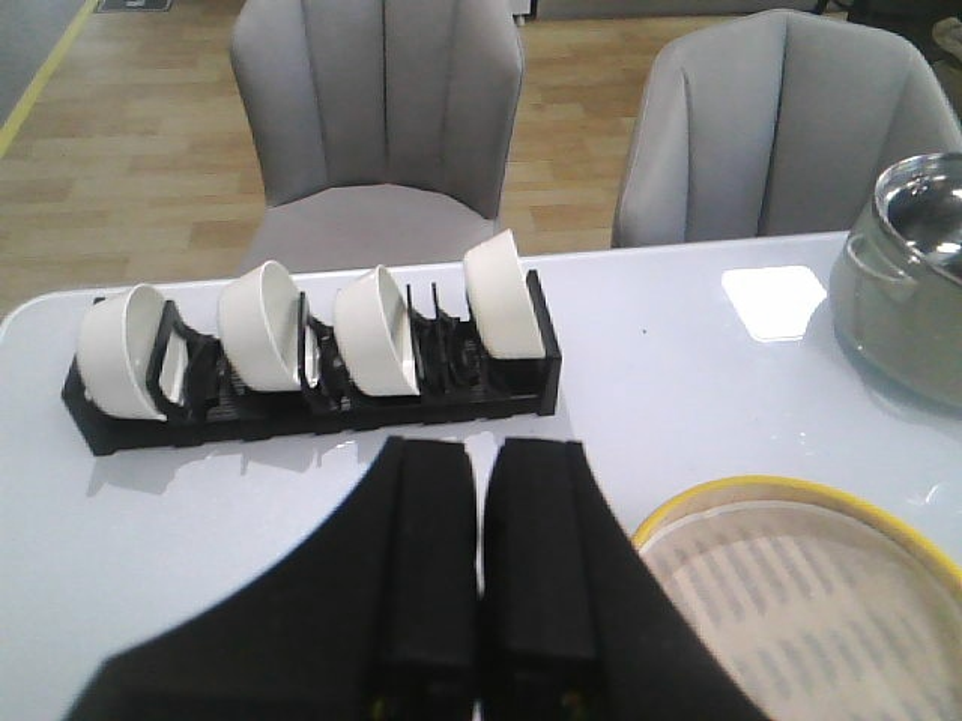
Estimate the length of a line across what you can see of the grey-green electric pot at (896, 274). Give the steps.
True span ≈ 20.6 cm
Opposite edges: (895, 164), (895, 379)
Span in pixels = 379 - 164 = 215 px
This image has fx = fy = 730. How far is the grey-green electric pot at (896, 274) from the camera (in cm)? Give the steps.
Depth = focal length · true span / span in pixels = 730 · 20.6 / 215 = 69.9 cm
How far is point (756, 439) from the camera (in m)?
0.664
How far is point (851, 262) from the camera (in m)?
0.659
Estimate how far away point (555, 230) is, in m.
2.362
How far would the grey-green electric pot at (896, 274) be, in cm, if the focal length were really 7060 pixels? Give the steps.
Depth = focal length · true span / span in pixels = 7060 · 20.6 / 215 = 676.4 cm
